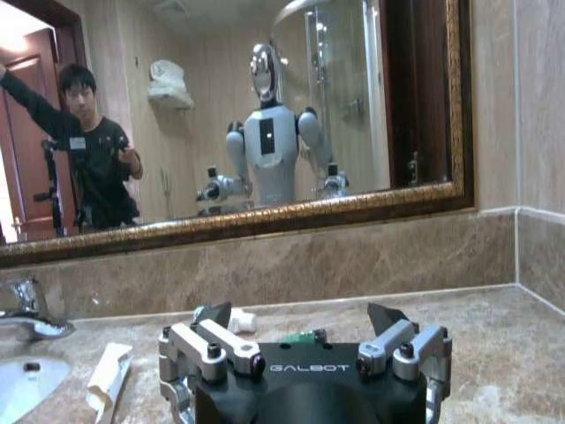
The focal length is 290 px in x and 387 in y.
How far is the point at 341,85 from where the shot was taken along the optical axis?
2497 mm

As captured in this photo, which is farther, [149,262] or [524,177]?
[149,262]

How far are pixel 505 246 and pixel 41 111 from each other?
79.61 inches

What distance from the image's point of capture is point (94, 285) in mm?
736

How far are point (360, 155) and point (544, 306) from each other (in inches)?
79.95

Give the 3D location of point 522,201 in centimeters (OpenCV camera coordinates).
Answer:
(46.8, -2.3, 56.0)

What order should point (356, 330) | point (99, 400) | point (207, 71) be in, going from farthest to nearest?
point (207, 71) > point (356, 330) > point (99, 400)

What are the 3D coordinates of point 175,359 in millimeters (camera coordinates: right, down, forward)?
(-59, 57, 153)

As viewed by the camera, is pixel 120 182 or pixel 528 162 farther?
pixel 120 182

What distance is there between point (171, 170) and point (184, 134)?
281mm

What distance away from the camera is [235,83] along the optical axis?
103.98 inches

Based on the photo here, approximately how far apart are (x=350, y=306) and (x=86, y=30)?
261.7 cm

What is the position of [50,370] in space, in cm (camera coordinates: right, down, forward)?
(-48.8, 23.9, 59.1)

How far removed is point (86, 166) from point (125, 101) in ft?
2.636

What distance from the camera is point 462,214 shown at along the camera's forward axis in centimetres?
59.3

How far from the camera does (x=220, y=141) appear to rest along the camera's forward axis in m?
2.591

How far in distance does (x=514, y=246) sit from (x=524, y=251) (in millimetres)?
29

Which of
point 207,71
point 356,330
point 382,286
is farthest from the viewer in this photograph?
point 207,71

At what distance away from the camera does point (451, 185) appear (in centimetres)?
58.4

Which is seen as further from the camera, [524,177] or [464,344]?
[524,177]

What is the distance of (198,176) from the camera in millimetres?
2684

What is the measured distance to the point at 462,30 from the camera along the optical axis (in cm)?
55.8

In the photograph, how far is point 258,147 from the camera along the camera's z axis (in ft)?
4.869
